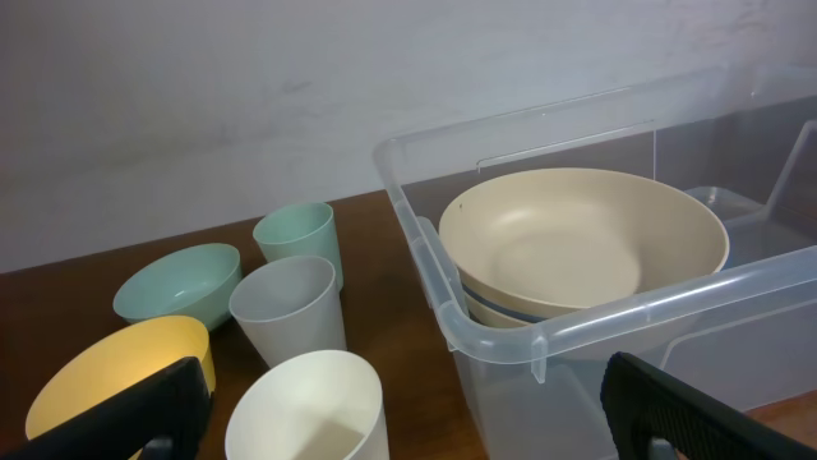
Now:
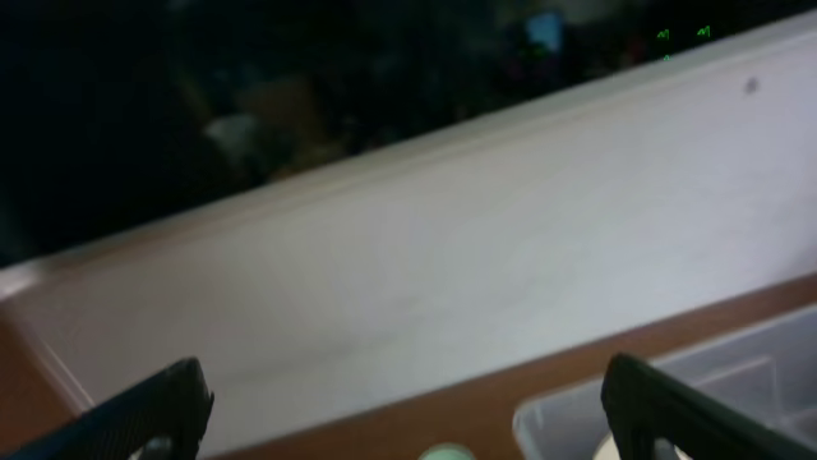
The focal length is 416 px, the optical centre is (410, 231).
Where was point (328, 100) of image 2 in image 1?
out of view
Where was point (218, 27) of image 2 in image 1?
out of view
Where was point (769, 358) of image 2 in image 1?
[650, 120]
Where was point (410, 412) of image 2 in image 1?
hidden
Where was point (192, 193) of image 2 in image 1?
out of view
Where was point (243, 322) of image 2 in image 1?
[89, 88]
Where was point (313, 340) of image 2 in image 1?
[179, 123]
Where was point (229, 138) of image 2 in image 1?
out of view
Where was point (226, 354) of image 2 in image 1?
[70, 129]
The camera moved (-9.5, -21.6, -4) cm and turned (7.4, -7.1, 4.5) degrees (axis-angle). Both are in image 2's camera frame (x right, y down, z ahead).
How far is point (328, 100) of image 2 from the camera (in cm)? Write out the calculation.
Match in image 1: out of view, so can't triangulate
Depth ~ 54.3 cm
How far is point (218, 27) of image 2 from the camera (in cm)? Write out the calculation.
Match in image 1: out of view, so can't triangulate
Depth ~ 51.0 cm
